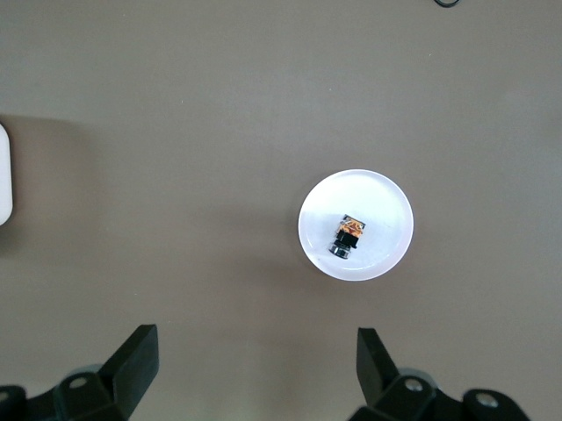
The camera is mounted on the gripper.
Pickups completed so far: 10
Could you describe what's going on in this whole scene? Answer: A round white dish sits on a plain grey-brown surface, with a small black, orange and clear object resting on it. Two black gripper fingers reach in from the bottom of the view. Part of a white object shows at the left edge, and a bit of something dark and curved peeks in at the top.
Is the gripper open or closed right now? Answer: Open, fingers spread apart
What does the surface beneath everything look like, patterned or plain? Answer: Plain, with soft shadows
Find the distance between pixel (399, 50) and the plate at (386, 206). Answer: 245 millimetres
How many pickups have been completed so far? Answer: So far, 10 pickups have been completed.
